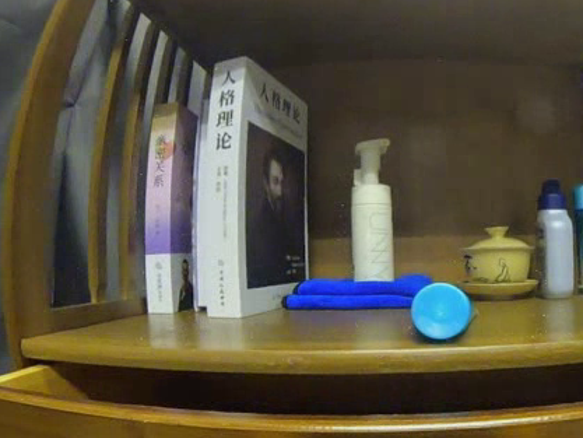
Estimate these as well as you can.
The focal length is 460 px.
Prompt: camera to the white pump bottle at <372, 216> distance pls
Response: around 0.447 m

Prompt: Judging from the image, how far is the saucer at <502, 291> from the spot at <428, 17>?
Response: around 0.350 m

Prompt: i need the depth for the saucer at <502, 291>
Response: around 0.388 m

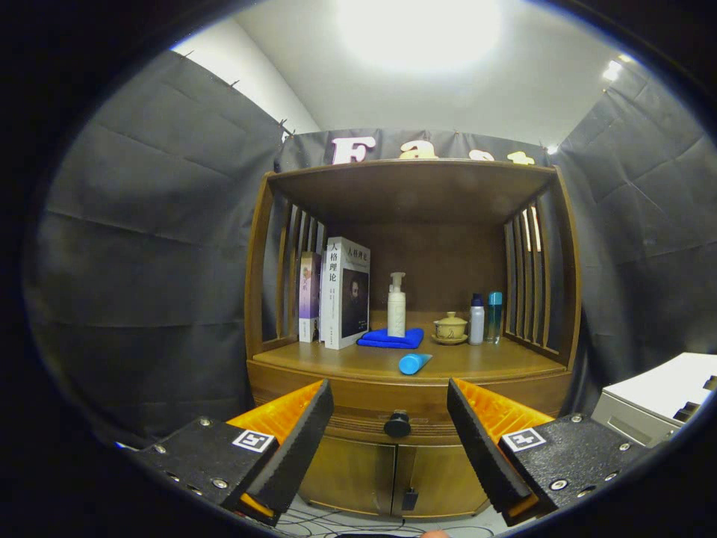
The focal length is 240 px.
Prompt: camera to the small yellowish lidded cup at <451, 328> distance pls
Response: around 0.487 m

Prompt: Judging from the image, how far is the white pump bottle at <396, 305> from the folded blue cloth at <385, 341>?
Response: around 0.101 m

Prompt: i need the depth for the wooden countertop at <487, 362>
Response: around 0.332 m

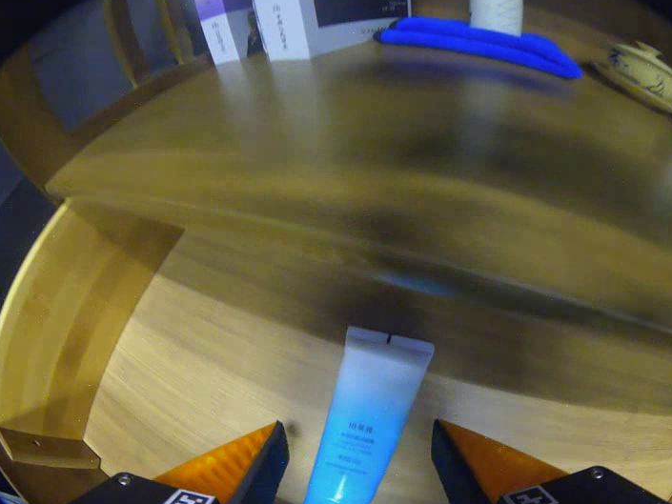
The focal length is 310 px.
Prompt: camera to the white-to-blue squeeze tube at <367, 428> distance pls
Response: around 0.097 m

Prompt: Judging from the image, how far is the spot at <496, 368> from the white-to-blue squeeze tube at <367, 428>?
Response: around 0.082 m

Prompt: i need the depth for the spot at <205, 466>
Response: around 0.080 m

